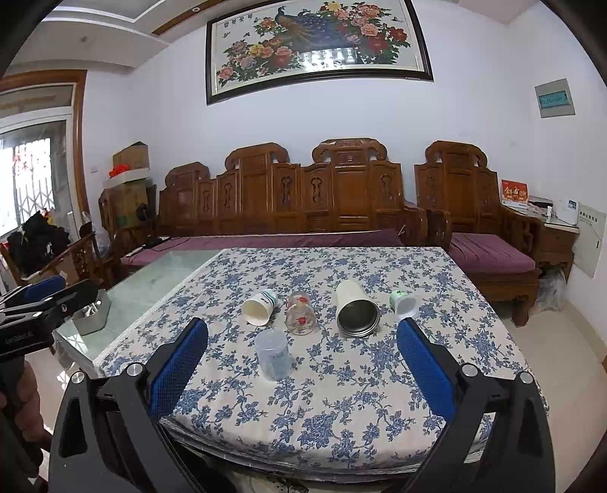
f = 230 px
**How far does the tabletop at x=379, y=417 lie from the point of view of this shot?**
27.8 cm

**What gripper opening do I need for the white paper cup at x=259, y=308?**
9.3 cm

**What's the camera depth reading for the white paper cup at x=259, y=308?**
52.1 cm

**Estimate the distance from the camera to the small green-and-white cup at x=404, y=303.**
48.6 cm

